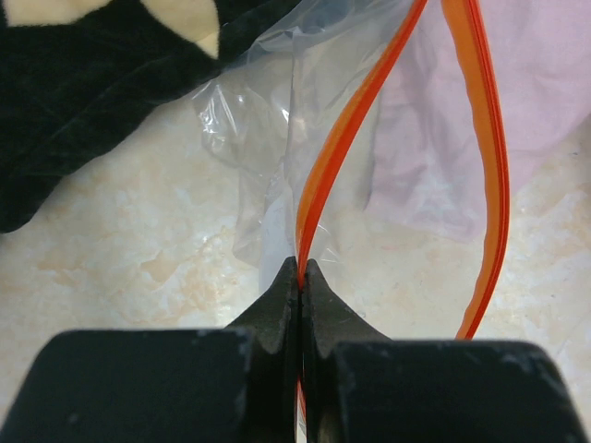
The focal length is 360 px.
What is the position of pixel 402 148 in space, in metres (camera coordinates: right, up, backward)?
(0.086, 0.063, -0.304)

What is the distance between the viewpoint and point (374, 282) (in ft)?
1.072

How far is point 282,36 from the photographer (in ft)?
1.025

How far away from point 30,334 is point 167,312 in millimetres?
168

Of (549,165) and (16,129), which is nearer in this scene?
(16,129)

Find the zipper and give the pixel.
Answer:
(355, 129)

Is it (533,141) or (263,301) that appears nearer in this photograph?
(263,301)

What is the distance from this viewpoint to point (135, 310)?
14.52 inches

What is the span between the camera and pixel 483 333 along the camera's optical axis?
12.41 inches

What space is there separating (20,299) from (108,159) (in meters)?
0.189

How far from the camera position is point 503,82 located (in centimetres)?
24.8

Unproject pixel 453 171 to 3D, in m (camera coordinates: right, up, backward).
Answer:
(0.123, 0.041, -0.288)

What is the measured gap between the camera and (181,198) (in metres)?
0.349

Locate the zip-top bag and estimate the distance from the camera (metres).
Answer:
[249,120], 0.331 metres

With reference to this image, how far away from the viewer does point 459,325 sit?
1.043ft

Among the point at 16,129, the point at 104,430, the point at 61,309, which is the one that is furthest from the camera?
the point at 61,309

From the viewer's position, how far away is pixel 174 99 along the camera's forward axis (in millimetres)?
295

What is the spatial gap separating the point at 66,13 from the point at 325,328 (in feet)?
0.775

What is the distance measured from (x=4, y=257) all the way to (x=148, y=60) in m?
0.291
